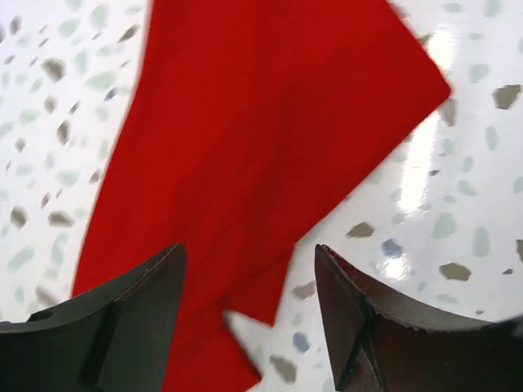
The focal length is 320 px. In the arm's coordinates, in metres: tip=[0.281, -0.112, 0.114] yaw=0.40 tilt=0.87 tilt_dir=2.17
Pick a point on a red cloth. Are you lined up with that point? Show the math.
Red cloth: pixel (271, 102)
Where the gripper would land if lowered straight down: (282, 231)
Error right in the picture ≈ -0.008 m
Error up in the picture ≈ 0.097 m
Picture right, in the arm's axes = (cos(yaw), sin(yaw)) = (cos(0.40), sin(0.40)) = (0.921, 0.389)
Picture up, in the arm's axes = (-sin(yaw), cos(yaw)) = (-0.389, 0.921)
Move = error right × picture right + error up × picture up = -0.008 × (0.921, 0.389) + 0.097 × (-0.389, 0.921) = (-0.045, 0.086) m
Target = tip + move = (0.281, -0.112) + (-0.045, 0.086) = (0.236, -0.026) m
Distance to move = √((-0.045)² + 0.086²) = 0.097 m
Lined up (within 0.02 m)? 0.097 ≥ 0.02, so no
